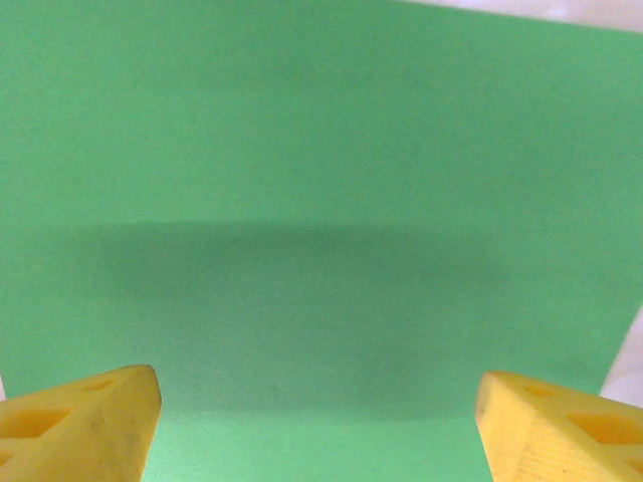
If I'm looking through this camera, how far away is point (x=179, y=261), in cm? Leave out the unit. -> 11.2
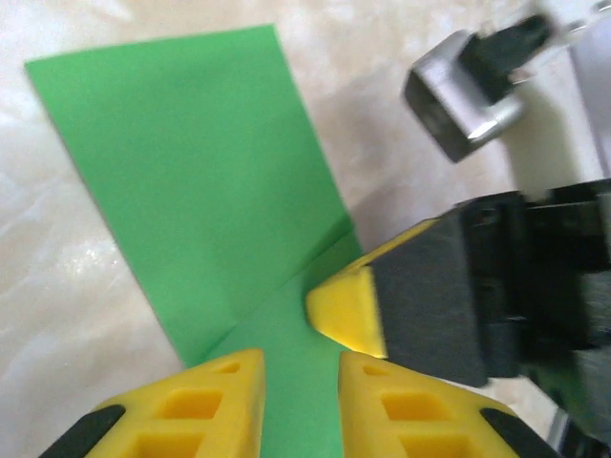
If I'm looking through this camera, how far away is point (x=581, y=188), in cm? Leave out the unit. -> 10.8
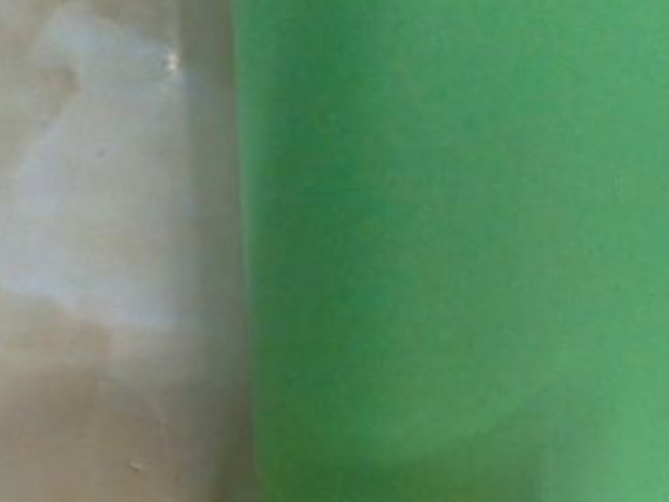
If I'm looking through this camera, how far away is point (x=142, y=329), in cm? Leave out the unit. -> 8.0
